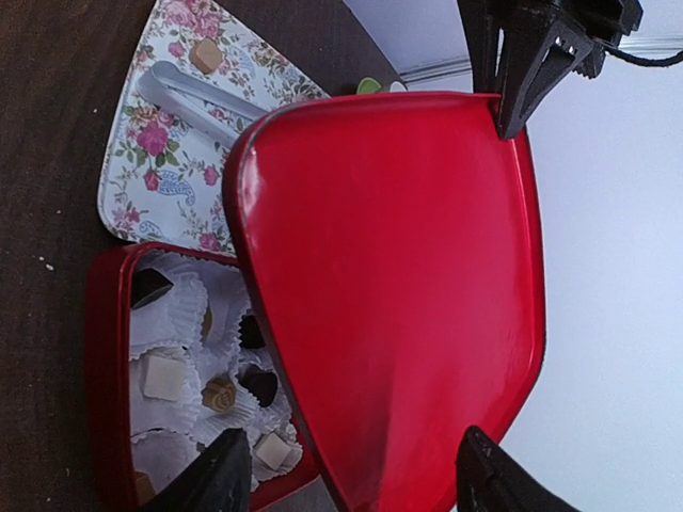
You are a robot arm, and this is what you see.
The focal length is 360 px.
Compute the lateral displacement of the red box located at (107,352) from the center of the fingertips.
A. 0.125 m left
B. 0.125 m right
A
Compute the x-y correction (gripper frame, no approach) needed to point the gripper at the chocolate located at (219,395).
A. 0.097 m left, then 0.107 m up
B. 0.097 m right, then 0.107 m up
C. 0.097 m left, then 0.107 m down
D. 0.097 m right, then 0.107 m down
C
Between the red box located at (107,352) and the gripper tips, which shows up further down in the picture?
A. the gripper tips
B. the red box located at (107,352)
A
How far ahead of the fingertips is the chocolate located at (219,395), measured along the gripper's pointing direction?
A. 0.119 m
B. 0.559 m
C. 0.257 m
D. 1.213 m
A
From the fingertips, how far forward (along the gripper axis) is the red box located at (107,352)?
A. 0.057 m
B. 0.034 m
A
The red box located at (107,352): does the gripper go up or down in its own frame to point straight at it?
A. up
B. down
B
